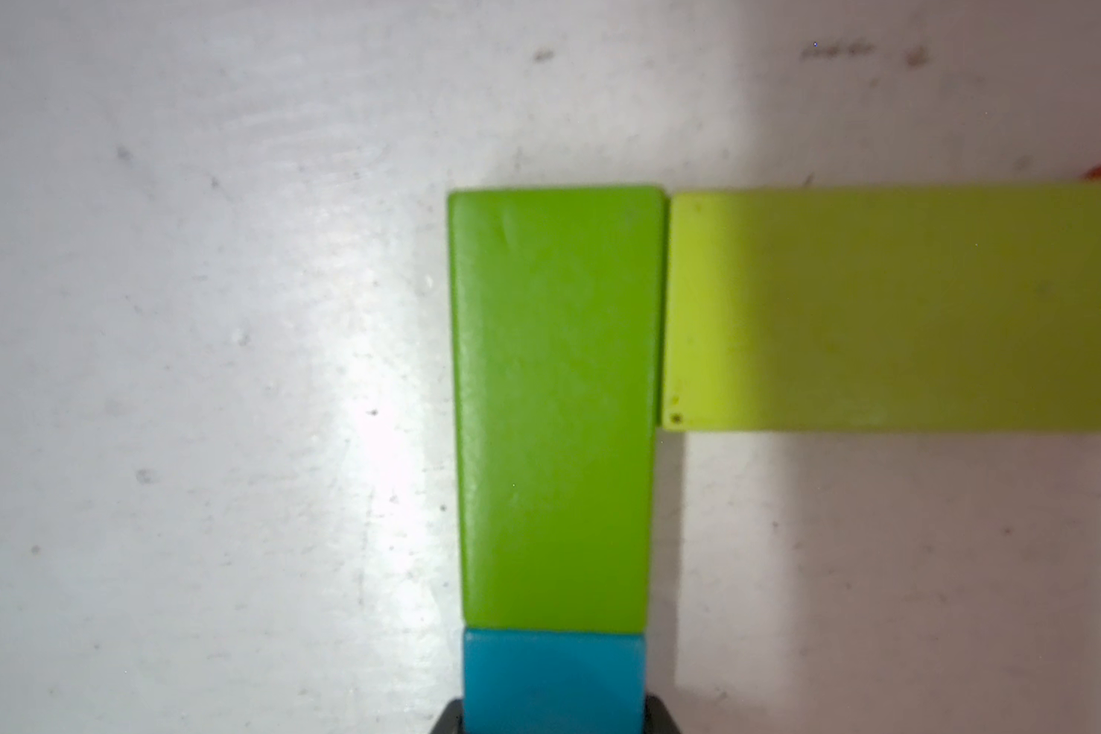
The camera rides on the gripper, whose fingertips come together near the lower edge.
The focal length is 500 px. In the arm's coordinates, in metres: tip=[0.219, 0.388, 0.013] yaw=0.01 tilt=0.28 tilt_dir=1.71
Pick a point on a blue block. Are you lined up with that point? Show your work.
Blue block: pixel (555, 669)
Going straight down, the gripper lands at: (565, 725)
Error right in the picture ≈ -0.001 m
Error up in the picture ≈ 0.020 m
Picture right, in the arm's axes = (cos(yaw), sin(yaw)) = (cos(0.01), sin(0.01)) = (1.000, 0.010)
Picture up, in the arm's axes = (-sin(yaw), cos(yaw)) = (-0.010, 1.000)
Move = error right * picture right + error up * picture up = -0.001 * (1.000, 0.010) + 0.020 * (-0.010, 1.000) = (-0.001, 0.020) m
Target = tip + move = (0.219, 0.388) + (-0.001, 0.020) = (0.218, 0.408) m
Length of the move = sqrt((-0.001)^2 + 0.020^2) = 0.02002 m
Lined up (within 0.02 m)? 0.02002 >= 0.02, so no
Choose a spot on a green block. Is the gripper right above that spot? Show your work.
Green block: pixel (559, 405)
Going straight down, the gripper lands at: (565, 725)
Error right in the picture ≈ 0.000 m
Error up in the picture ≈ 0.059 m
Picture right, in the arm's axes = (cos(yaw), sin(yaw)) = (cos(0.01), sin(0.01)) = (1.000, 0.010)
Picture up, in the arm's axes = (-sin(yaw), cos(yaw)) = (-0.010, 1.000)
Move = error right * picture right + error up * picture up = 0.000 * (1.000, 0.010) + 0.059 * (-0.010, 1.000) = (-0.001, 0.059) m
Target = tip + move = (0.219, 0.388) + (-0.001, 0.059) = (0.218, 0.447) m
Length of the move = sqrt((-0.001)^2 + 0.059^2) = 0.059 m
Lined up (within 0.02 m)? 0.059 >= 0.02, so no
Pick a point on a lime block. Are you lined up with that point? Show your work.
Lime block: pixel (898, 304)
Going straight down, the gripper lands at: (565, 725)
Error right in the picture ≈ 0.045 m
Error up in the picture ≈ 0.072 m
Picture right, in the arm's axes = (cos(yaw), sin(yaw)) = (cos(0.01), sin(0.01)) = (1.000, 0.010)
Picture up, in the arm's axes = (-sin(yaw), cos(yaw)) = (-0.010, 1.000)
Move = error right * picture right + error up * picture up = 0.045 * (1.000, 0.010) + 0.072 * (-0.010, 1.000) = (0.044, 0.072) m
Target = tip + move = (0.219, 0.388) + (0.044, 0.072) = (0.263, 0.460) m
Length of the move = sqrt(0.044^2 + 0.072^2) = 0.084 m
Lined up (within 0.02 m)? 0.084 >= 0.02, so no
